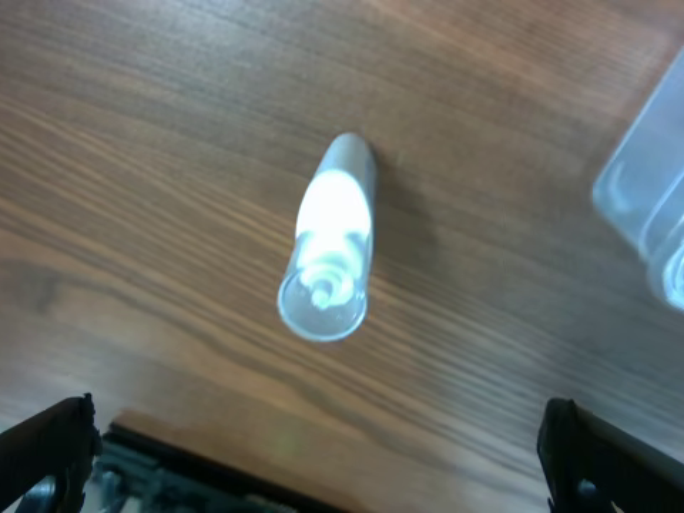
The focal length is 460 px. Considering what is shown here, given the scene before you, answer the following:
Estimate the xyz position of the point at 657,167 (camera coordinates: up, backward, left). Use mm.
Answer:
(49, -259, -172)

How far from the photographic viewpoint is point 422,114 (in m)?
0.26

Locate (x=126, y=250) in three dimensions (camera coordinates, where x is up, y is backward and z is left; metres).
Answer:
(0.004, -0.306, 0.146)

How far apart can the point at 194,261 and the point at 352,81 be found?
0.15m

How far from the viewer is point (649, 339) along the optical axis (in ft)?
1.00

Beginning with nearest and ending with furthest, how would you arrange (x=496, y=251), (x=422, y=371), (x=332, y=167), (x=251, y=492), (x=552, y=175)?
(x=332, y=167), (x=552, y=175), (x=496, y=251), (x=422, y=371), (x=251, y=492)

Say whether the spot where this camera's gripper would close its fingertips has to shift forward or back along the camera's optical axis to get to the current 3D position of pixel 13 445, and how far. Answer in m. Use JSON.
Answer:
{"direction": "back", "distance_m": 0.026}

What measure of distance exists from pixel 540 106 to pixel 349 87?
0.10 meters

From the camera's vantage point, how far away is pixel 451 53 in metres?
0.24

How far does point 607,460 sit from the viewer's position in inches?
2.96

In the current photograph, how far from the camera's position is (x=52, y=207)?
11.66 inches

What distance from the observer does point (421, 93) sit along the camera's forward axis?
0.25m

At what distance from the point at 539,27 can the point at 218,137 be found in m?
0.18

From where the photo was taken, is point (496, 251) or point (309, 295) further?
point (496, 251)

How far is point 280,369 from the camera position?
337 millimetres

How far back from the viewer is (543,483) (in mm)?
362

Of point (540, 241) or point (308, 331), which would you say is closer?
point (308, 331)

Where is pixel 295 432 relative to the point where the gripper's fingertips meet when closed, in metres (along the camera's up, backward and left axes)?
(-0.104, -0.266, 0.031)

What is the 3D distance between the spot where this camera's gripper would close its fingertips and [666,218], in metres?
0.17

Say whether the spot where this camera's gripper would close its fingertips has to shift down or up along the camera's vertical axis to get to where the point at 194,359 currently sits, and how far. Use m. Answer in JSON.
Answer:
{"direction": "down", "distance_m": 0.043}

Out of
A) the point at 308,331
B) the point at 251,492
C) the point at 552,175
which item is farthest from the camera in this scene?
the point at 251,492

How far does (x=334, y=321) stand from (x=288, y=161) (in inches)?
5.65

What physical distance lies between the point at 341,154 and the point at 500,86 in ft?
0.32

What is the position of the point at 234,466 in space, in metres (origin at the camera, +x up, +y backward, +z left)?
(-0.177, -0.383, 0.091)

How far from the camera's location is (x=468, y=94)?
0.25 meters

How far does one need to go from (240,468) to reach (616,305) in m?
0.31

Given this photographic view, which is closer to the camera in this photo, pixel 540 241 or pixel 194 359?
pixel 540 241
